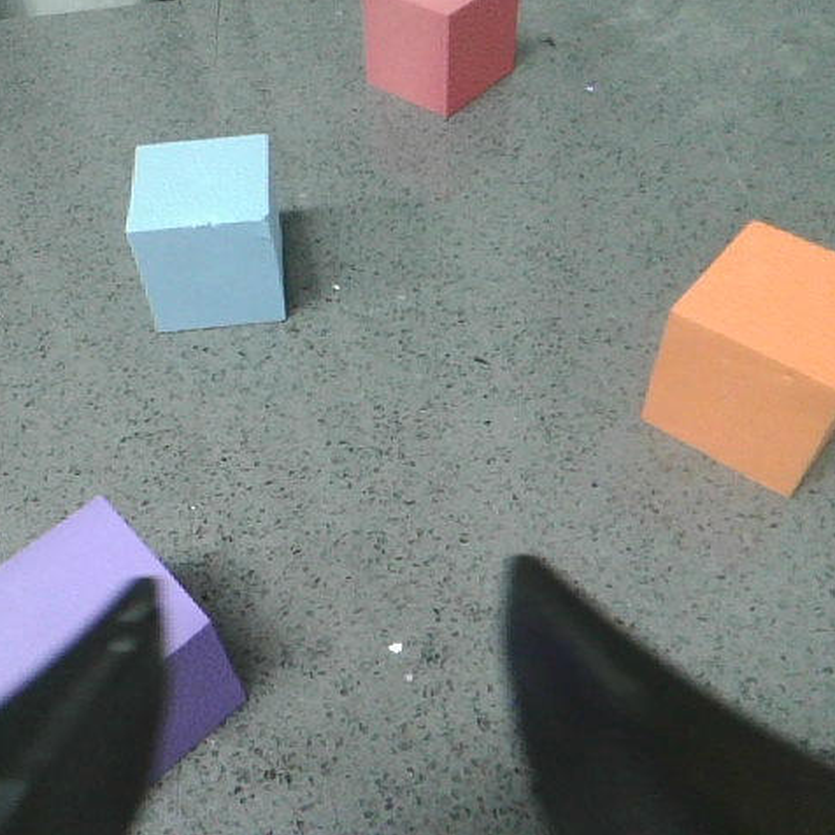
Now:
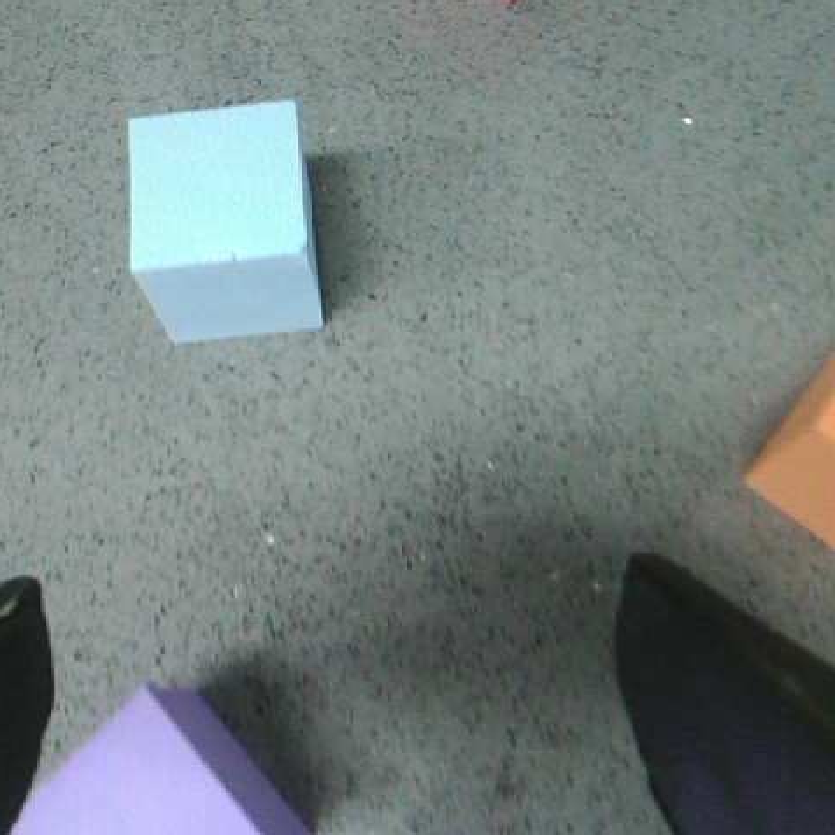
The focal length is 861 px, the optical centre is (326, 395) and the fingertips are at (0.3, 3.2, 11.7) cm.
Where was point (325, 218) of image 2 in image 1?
[292, 249]
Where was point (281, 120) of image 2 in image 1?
[255, 144]
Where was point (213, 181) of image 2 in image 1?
[197, 179]
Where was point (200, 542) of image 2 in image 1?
[166, 472]
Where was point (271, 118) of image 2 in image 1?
[247, 143]
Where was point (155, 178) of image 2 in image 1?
[152, 177]
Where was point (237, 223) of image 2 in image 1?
[212, 203]
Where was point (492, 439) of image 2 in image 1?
[425, 393]
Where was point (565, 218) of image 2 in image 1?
[489, 246]
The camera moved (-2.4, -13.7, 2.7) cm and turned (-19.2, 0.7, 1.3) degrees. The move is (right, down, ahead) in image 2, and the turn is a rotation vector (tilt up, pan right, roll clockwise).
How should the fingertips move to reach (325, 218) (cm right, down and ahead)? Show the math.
In image 1: (292, 249)
Lens distortion: small
Without the rotation = (292, 249) rotated by (19.2, -0.7, -1.3) degrees = (269, -78)
Parallax in y = -78 - 218 = -296 px
Pixels from centre = -78 - 395 = -473 px
Depth = (focal length * move down - pixels from centre * move ahead) / parallax = (861 * (-13.7) - (-473) * 2.7) / (-296) = (-11795.7 - (-1277.1)) / (-296) = -10518.6 / (-296) = 35.5 cm
Right of the camera = (x - centre x) * depth / focal length = (325 - 326) * 35.5 / 861 = 0.0 cm
Down from the camera = (y - centre y) * depth / focal length = (218 - 395) * 35.5 / 861 = -7.3 cm
Offset = (right, down, depth) - fingertips = (0.0, -7.3, 35.5) - (0.3, 3.2, 11.7) = (-0.3, -10.5, 23.8) cm
Between the fingers? no
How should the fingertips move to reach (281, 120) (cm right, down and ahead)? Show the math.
In image 1: (255, 144)
Lens distortion: small
Without the rotation = (255, 144) rotated by (19.2, -0.7, -1.3) degrees = (220, -216)
Parallax in y = -216 - 120 = -336 px
Pixels from centre = -216 - 395 = -611 px
Depth = (focal length * move down - pixels from centre * move ahead) / parallax = (861 * (-13.7) - (-611) * 2.7) / (-336) = (-11795.7 - (-1649.7)) / (-336) = -10146 / (-336) = 30.2 cm
Right of the camera = (x - centre x) * depth / focal length = (281 - 326) * 30.2 / 861 = -1.6 cm
Down from the camera = (y - centre y) * depth / focal length = (120 - 395) * 30.2 / 861 = -9.6 cm
Offset = (right, down, depth) - fingertips = (-1.6, -9.6, 30.2) - (0.3, 3.2, 11.7) = (-1.9, -12.8, 18.5) cm
Between the fingers? no
